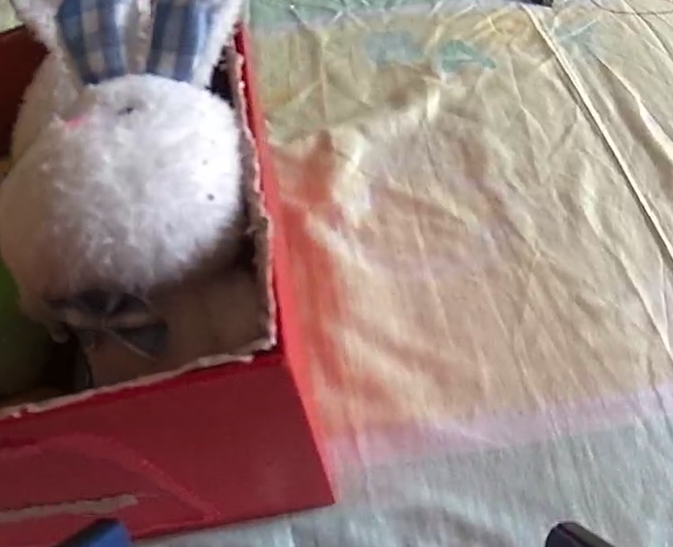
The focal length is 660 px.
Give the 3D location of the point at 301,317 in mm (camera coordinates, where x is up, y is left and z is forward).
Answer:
(-21, 16, 315)

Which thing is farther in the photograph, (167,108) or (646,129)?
(646,129)

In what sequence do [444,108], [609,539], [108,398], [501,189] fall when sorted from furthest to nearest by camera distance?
[444,108] → [501,189] → [609,539] → [108,398]

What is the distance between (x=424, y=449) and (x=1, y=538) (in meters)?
0.182

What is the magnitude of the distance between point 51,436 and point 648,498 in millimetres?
233

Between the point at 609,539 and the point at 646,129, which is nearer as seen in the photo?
the point at 609,539

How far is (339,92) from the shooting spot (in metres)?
0.408

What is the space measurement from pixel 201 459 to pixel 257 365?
0.056 metres

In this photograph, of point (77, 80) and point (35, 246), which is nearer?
point (35, 246)

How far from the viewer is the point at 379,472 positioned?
268mm

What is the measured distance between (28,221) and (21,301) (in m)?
0.057

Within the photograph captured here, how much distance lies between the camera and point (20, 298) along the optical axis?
0.215 metres

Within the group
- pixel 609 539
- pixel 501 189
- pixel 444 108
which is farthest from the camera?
pixel 444 108

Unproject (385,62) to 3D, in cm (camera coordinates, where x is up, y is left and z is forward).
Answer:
(14.0, -3.2, 42.1)

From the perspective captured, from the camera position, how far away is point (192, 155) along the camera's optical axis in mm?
176

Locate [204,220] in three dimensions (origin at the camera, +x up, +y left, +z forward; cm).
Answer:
(1.5, 3.6, 17.7)

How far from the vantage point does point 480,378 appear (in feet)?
0.948

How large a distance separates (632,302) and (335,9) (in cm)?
30.2

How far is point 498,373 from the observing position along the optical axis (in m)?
0.290

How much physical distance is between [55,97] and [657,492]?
0.295 meters

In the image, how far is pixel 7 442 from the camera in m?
0.162

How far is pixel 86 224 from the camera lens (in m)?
0.165

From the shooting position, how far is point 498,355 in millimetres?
295
